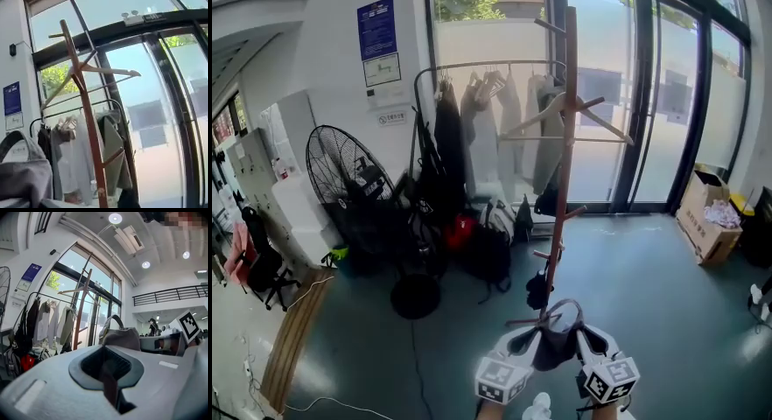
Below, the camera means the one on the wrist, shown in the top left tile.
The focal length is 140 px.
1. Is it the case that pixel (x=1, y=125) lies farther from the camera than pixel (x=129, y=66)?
no
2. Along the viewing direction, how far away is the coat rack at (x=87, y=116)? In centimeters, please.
51 cm
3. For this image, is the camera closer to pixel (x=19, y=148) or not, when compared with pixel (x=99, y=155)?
no
